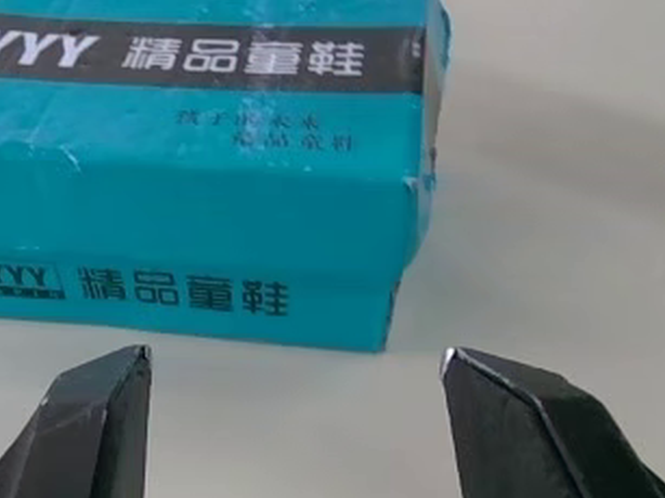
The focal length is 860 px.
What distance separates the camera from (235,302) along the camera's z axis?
278 mm

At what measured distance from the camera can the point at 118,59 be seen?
0.28 metres

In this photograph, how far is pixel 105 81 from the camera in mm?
267

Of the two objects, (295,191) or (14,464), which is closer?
(14,464)

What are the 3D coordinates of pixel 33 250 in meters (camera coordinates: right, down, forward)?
(-0.096, 0.000, 0.267)

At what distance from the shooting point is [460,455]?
10.4 cm

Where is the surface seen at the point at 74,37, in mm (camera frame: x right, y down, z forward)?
(-86, -71, 285)

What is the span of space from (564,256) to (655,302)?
37 mm

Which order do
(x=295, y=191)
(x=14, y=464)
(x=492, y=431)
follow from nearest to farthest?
(x=14, y=464) → (x=492, y=431) → (x=295, y=191)

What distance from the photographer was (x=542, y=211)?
0.36m

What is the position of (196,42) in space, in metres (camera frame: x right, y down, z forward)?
(-0.045, -0.068, 0.284)

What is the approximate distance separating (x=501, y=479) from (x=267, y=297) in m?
0.19

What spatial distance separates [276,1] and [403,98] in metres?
0.07

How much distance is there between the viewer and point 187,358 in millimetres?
290

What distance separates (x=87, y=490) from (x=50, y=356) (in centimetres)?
24.0

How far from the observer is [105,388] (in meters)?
0.08

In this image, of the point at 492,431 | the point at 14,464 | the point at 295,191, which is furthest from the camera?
the point at 295,191

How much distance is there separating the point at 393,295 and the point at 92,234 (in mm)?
96

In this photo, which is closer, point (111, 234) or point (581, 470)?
point (581, 470)

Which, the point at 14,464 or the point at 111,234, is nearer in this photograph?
the point at 14,464

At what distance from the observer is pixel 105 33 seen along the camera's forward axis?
287mm

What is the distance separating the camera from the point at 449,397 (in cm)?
11.4

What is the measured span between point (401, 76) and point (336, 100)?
0.02 metres
